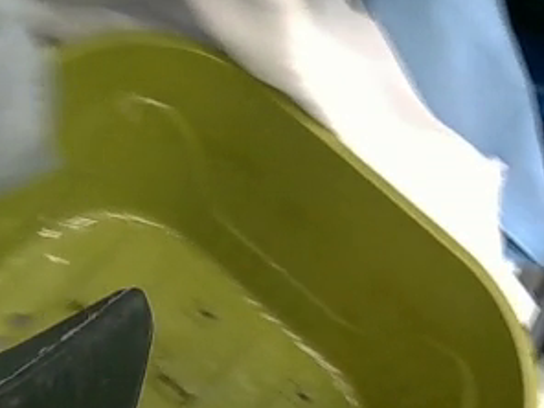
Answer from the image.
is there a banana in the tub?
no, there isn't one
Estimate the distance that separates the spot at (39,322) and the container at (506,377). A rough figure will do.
About 252 millimetres.
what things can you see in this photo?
there's a yellow-green plastic tub, a dark pointed gripper tip, and some white and light blue material around the tub.
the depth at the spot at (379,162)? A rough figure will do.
I'd estimate 353 millimetres.
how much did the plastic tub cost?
the photo can't tell me what the tub cost.
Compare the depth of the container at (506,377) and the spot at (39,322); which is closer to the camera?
Pretty sure it's the container at (506,377).
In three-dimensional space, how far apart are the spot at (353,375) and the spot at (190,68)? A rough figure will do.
~209 millimetres
